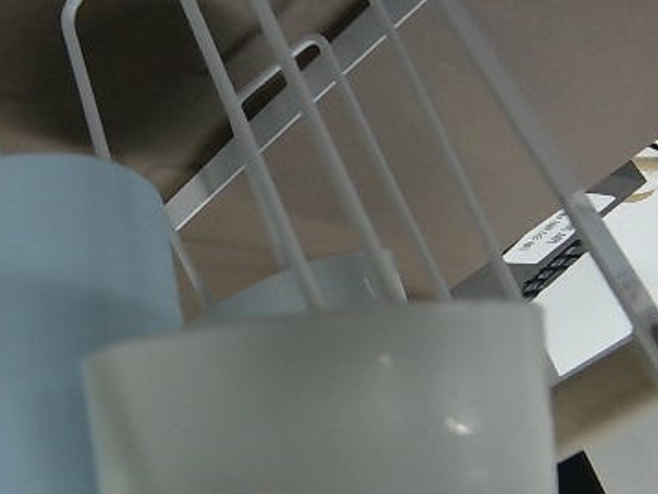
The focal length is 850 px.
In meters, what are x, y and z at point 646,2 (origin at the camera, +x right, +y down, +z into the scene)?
(0.132, -0.102, 0.367)

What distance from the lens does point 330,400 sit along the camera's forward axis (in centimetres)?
10.4

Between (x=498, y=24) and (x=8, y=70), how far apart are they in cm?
18.7

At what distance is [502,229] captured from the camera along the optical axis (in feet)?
1.63

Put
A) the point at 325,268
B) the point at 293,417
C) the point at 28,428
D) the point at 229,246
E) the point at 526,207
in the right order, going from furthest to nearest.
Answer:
the point at 526,207 → the point at 229,246 → the point at 325,268 → the point at 28,428 → the point at 293,417

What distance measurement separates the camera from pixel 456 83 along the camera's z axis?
1.190ft

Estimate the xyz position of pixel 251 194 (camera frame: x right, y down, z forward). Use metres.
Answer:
(-0.034, -0.023, 0.371)

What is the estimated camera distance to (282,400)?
10.3 cm

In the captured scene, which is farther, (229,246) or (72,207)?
(229,246)

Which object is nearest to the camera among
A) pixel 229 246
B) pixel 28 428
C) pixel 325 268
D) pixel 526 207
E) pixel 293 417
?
pixel 293 417

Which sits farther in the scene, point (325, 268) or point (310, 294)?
point (325, 268)

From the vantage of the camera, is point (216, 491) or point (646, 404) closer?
point (216, 491)

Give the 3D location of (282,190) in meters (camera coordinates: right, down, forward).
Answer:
(-0.021, -0.025, 0.377)

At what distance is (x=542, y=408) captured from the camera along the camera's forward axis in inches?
4.97

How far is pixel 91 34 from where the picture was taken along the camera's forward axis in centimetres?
26.4

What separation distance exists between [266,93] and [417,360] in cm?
22.3

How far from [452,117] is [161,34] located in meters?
0.15

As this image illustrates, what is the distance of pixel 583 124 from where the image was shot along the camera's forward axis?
0.43 metres

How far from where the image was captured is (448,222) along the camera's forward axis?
1.517 feet

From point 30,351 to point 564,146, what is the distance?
1.114ft

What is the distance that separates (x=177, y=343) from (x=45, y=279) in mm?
71

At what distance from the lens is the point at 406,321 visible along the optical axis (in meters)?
0.11

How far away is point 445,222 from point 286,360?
36.5 cm
